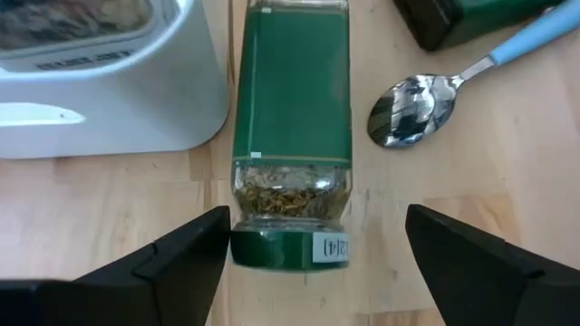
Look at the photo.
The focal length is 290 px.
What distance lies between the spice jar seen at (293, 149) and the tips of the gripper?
28mm

